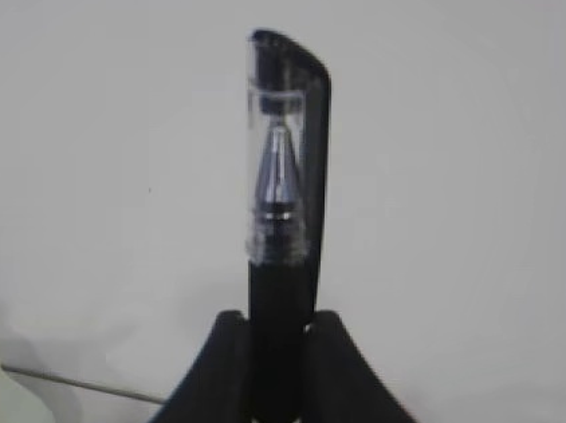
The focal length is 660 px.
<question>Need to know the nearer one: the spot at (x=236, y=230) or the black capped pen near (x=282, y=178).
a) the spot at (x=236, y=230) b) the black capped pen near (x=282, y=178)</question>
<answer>b</answer>
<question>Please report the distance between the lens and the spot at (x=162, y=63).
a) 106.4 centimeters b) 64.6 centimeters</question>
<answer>b</answer>
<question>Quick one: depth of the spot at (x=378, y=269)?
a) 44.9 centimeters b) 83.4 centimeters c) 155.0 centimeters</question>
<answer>a</answer>
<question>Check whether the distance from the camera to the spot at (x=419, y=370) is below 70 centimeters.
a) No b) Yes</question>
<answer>b</answer>
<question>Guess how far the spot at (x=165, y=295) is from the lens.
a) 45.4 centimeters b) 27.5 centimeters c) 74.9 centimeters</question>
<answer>a</answer>
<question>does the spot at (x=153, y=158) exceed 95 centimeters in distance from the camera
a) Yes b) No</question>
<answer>b</answer>
